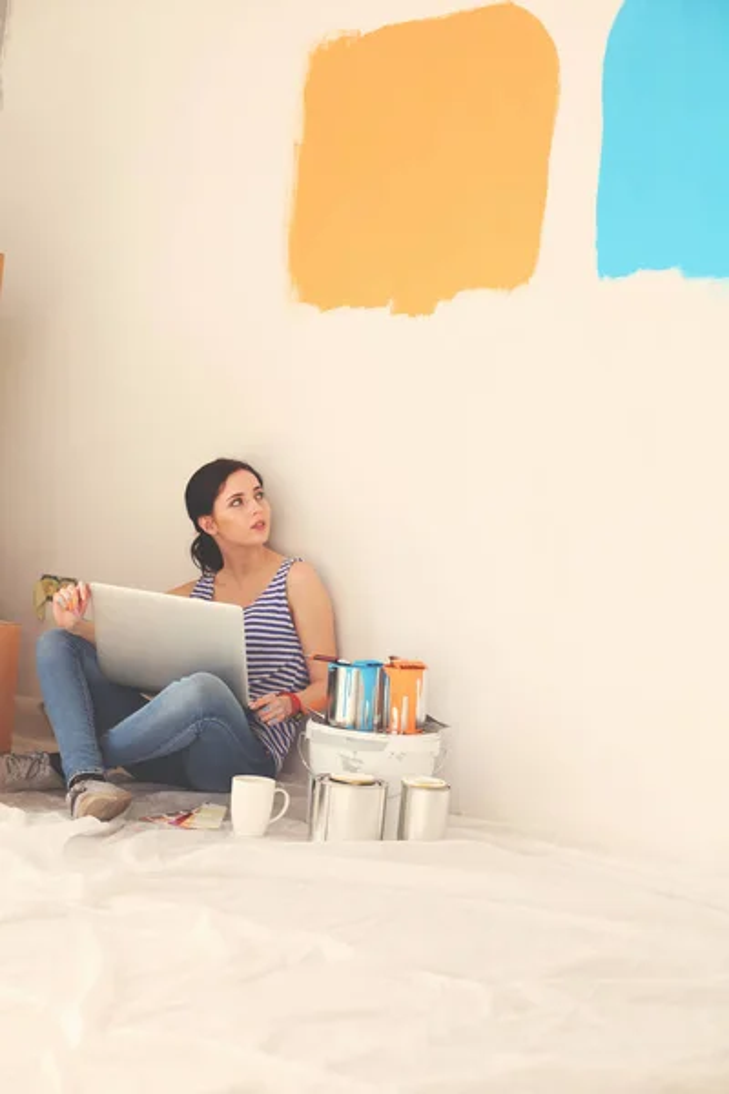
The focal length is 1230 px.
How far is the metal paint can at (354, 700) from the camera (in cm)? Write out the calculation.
Endpoints: (357, 660), (357, 731)
Physical size: about 14.0 cm
Size in the image = 731 - 660 = 71 px
Depth = focal length * physical size / size in the image = 1230 * 14.0 / 71 = 242.5 cm
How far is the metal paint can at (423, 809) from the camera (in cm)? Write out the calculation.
Endpoints: (423, 777), (423, 841)
Physical size: about 11.8 cm
Size in the image = 841 - 777 = 64 px
Depth = focal length * physical size / size in the image = 1230 * 11.8 / 64 = 226.8 cm
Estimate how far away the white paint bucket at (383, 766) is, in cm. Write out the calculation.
Endpoints: (299, 757), (444, 757)
Physical size: about 28.5 cm
Size in the image = 444 - 299 = 145 px
Depth = focal length * physical size / size in the image = 1230 * 28.5 / 145 = 241.8 cm
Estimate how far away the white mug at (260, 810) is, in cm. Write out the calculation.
Endpoints: (257, 776), (257, 838)
Physical size: about 11.4 cm
Size in the image = 838 - 776 = 62 px
Depth = focal length * physical size / size in the image = 1230 * 11.4 / 62 = 226.2 cm
